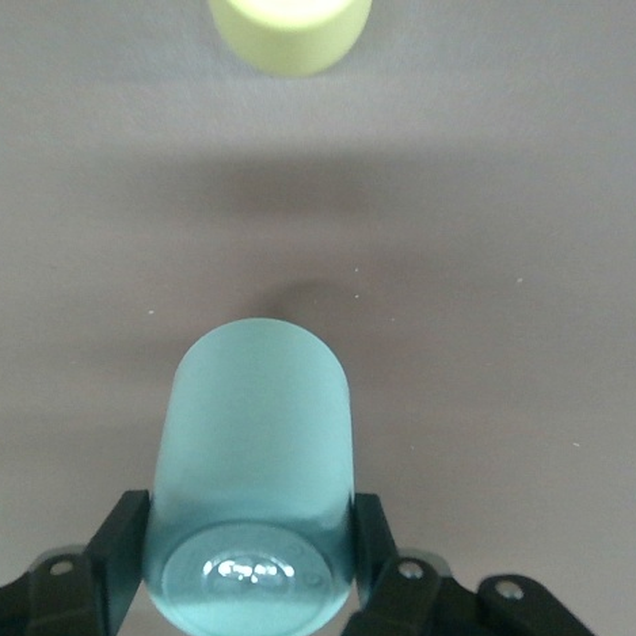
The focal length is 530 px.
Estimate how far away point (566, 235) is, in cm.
27.7
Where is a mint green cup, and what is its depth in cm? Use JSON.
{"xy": [248, 543], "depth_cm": 12.6}
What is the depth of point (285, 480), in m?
0.130
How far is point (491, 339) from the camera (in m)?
0.300
